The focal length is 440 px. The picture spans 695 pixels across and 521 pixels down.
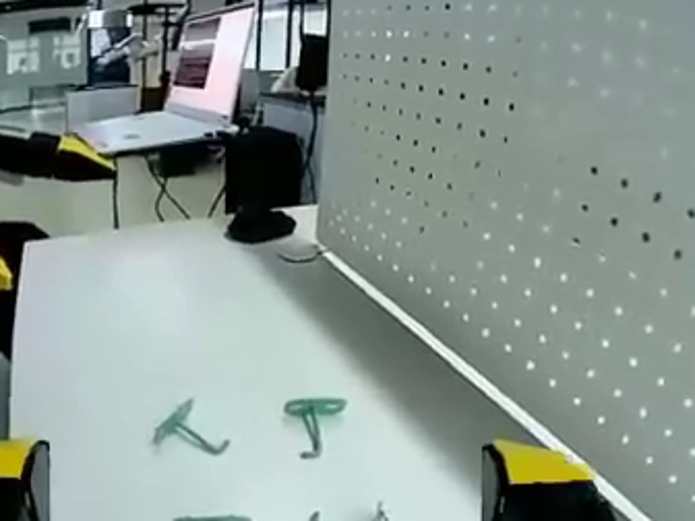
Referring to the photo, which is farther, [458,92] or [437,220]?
[437,220]

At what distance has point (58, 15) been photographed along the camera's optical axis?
388.7cm

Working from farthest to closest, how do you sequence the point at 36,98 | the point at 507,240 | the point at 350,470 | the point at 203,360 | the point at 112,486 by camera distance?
the point at 36,98 > the point at 203,360 > the point at 507,240 > the point at 350,470 > the point at 112,486

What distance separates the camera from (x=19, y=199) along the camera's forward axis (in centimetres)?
268.7

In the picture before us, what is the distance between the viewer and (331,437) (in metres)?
0.302

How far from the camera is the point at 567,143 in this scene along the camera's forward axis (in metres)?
0.269

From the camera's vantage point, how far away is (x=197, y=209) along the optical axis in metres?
2.846

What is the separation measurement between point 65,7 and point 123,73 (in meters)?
1.661

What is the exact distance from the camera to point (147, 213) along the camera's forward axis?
2.724 meters

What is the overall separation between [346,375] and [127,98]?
414.1cm

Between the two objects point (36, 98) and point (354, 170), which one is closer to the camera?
point (354, 170)

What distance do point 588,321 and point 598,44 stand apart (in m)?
0.184

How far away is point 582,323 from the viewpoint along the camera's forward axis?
28.0 centimetres

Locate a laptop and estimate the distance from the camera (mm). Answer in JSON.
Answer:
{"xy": [214, 67], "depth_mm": 775}

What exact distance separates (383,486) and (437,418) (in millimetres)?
83

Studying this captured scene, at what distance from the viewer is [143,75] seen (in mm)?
3878

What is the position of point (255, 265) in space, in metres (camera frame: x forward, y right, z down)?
(0.529, -0.113, 0.007)

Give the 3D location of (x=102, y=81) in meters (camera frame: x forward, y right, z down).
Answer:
(3.760, -2.491, -1.893)
